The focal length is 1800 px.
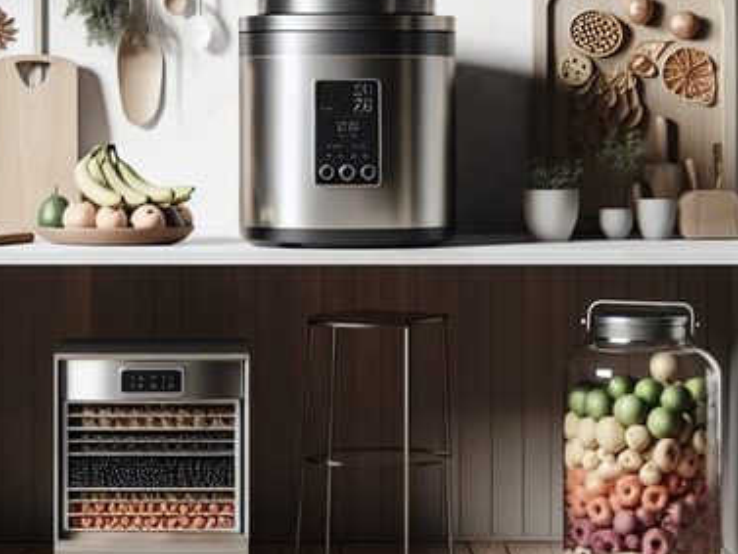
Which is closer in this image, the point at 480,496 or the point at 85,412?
the point at 85,412

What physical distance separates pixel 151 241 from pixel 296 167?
0.36 meters

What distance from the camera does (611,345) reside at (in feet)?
13.1

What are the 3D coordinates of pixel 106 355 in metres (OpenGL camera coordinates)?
(-0.55, -0.17, -3.79)

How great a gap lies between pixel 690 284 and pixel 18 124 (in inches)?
66.5

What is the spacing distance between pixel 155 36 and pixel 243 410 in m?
1.07

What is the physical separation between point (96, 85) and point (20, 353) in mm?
685

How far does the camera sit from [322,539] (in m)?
4.47

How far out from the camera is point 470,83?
4.45 m

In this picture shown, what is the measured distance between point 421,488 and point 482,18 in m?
1.17

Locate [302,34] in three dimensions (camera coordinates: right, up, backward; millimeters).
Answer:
(-146, 534, -3950)

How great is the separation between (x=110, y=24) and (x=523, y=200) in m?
1.08

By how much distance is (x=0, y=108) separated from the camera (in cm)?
434

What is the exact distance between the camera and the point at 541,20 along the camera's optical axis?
14.5 ft

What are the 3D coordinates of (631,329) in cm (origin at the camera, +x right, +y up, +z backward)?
(56, -11, -392)

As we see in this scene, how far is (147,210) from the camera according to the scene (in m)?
3.96

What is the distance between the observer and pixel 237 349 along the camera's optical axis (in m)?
3.85

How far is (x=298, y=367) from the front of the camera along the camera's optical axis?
14.6 ft

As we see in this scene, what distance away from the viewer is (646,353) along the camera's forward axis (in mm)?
4032
